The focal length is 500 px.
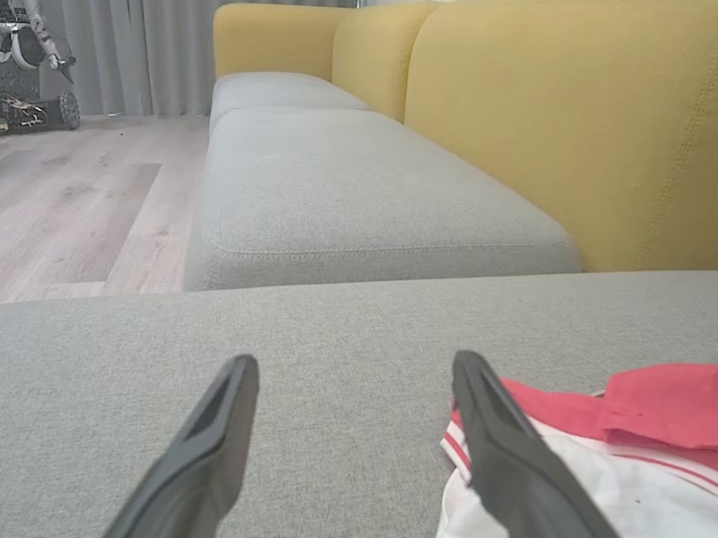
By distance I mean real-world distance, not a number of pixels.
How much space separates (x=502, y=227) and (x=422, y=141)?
52.7cm

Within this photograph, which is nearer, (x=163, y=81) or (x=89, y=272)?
(x=89, y=272)

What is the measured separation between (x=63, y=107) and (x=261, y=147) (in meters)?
2.53

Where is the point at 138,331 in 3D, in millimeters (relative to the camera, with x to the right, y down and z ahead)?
(-166, 47, 365)

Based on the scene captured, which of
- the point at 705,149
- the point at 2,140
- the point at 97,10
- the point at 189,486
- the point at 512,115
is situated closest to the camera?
the point at 189,486

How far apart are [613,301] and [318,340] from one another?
27.4 cm

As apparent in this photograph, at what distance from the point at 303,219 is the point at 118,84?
10.952 ft

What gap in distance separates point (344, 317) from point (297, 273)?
0.23m

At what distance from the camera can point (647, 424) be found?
0.22 meters

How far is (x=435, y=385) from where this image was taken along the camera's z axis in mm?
309

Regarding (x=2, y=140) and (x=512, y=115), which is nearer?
(x=512, y=115)

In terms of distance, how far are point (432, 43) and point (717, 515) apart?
1427 mm

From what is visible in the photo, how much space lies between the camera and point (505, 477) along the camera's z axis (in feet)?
0.25

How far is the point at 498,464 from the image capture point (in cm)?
7.7

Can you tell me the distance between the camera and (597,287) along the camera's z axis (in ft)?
1.55

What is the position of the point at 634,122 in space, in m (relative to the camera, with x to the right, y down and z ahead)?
(0.379, -0.200, 0.700)

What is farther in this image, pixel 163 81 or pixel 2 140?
pixel 163 81

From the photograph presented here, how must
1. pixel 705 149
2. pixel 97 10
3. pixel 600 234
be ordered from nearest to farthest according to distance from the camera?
pixel 705 149 < pixel 600 234 < pixel 97 10

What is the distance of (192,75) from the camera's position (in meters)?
3.49

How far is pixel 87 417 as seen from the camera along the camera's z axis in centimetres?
27.5

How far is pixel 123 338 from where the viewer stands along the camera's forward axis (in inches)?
14.02

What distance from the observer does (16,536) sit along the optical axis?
20.3cm

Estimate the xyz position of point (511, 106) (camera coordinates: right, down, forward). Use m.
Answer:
(0.299, -0.316, 1.006)
